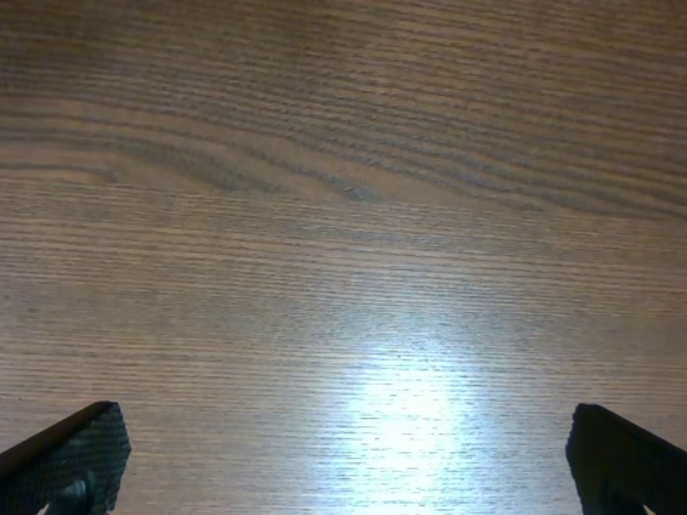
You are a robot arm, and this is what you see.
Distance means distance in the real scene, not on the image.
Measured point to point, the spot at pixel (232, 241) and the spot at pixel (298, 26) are 0.084 m apart.
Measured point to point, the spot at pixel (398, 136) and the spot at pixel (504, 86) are 0.047 m apart.
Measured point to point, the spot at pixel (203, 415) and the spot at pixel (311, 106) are 0.140 m apart.
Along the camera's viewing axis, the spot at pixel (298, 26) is 0.168 m out.
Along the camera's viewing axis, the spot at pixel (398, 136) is 0.183 m out.
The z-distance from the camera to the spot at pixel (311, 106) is 0.176 m.
